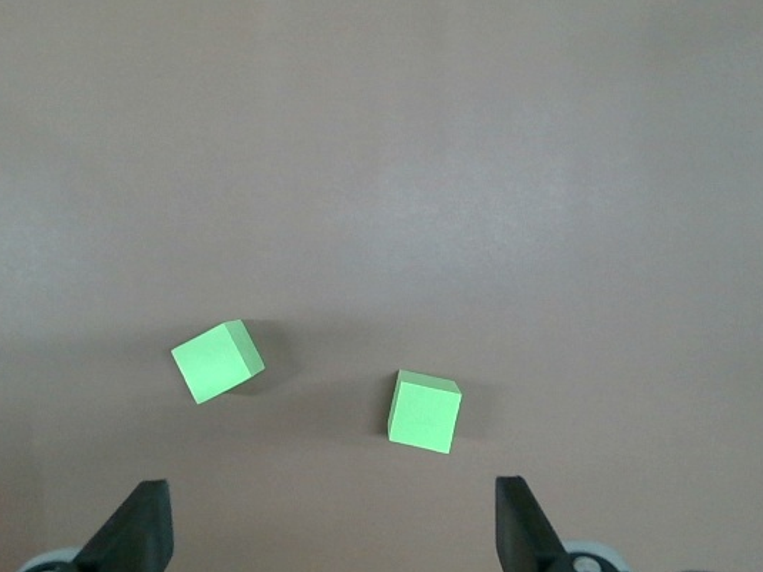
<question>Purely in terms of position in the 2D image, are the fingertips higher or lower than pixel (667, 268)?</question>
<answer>lower</answer>
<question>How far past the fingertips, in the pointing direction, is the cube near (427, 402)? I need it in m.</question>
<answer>0.361 meters</answer>
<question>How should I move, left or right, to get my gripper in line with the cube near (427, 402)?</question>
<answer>right</answer>
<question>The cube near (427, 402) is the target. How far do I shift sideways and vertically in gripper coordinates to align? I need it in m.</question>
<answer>0.068 meters right, 0.097 meters down</answer>
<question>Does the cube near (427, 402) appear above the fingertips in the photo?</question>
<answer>yes</answer>
